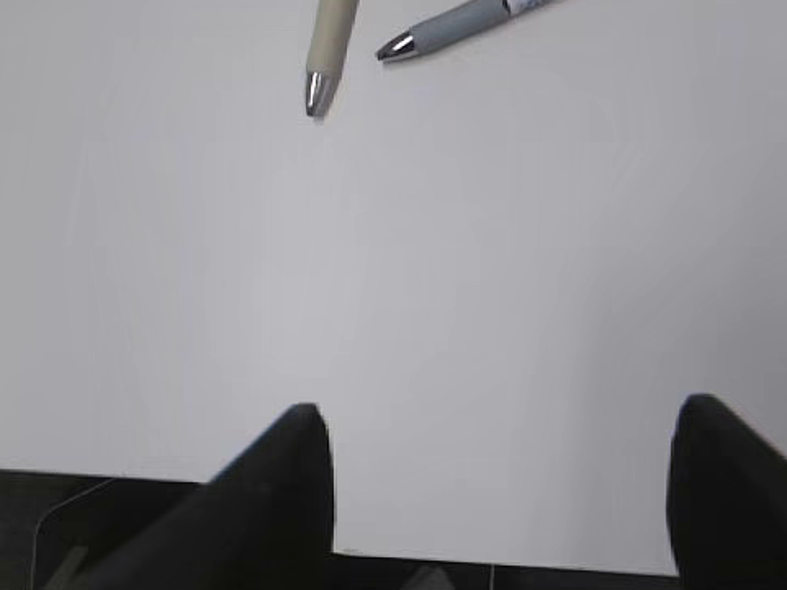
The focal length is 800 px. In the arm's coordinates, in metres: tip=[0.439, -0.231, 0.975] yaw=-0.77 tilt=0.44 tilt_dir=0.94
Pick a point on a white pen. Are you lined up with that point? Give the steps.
White pen: at (436, 38)
Going straight down, the gripper lands at: (524, 362)
Error right in the picture ≈ -0.033 m
Error up in the picture ≈ 0.125 m
Picture right, in the arm's axes = (cos(yaw), sin(yaw)) = (cos(-0.77), sin(-0.77)) = (0.718, -0.696)
Picture up, in the arm's axes = (-sin(yaw), cos(yaw)) = (0.696, 0.718)
Move = error right · picture right + error up · picture up = -0.033 · (0.718, -0.696) + 0.125 · (0.696, 0.718) = (0.063, 0.113) m
New position = tip + move = (0.439, -0.231) + (0.063, 0.113) = (0.502, -0.118) m
Length of the move = √(0.063² + 0.113²) = 0.129 m
Lined up (within 0.02 m)? 0.129 ≥ 0.02, so no
